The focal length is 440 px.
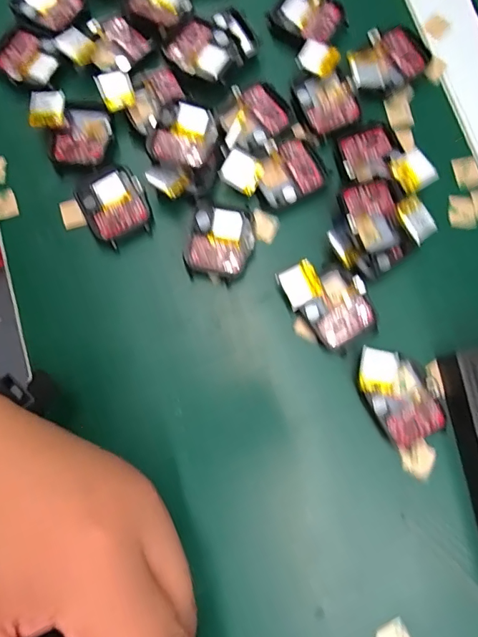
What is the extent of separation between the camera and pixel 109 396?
260 mm

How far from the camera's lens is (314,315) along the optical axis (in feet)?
0.82

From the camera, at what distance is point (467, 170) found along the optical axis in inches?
10.88

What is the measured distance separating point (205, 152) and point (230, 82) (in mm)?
48

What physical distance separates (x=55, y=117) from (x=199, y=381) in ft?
0.61

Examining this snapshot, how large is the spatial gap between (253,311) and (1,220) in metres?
0.17

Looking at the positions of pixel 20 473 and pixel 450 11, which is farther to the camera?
pixel 450 11

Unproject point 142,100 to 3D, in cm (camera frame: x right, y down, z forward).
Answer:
(-6.1, -13.9, 28.0)

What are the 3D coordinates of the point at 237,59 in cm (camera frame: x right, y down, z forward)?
(-0.1, -16.2, 27.4)

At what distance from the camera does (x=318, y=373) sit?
26.2cm

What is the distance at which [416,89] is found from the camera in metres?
0.29

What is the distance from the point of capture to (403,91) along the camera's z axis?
0.28 meters

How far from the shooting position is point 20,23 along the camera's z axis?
0.942 ft

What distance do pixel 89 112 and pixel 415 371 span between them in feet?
0.84

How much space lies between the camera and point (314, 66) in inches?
10.68

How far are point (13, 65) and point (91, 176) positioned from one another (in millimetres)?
95

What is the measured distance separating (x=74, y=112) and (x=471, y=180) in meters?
0.26

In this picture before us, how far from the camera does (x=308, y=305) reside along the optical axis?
0.818 feet

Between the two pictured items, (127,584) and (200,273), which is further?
(200,273)

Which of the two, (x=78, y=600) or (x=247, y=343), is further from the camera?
(x=247, y=343)

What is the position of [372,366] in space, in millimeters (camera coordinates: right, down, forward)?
(72, 26, 237)

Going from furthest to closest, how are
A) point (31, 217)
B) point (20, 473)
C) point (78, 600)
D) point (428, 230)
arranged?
1. point (31, 217)
2. point (428, 230)
3. point (20, 473)
4. point (78, 600)

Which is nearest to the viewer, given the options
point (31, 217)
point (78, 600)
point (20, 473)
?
point (78, 600)
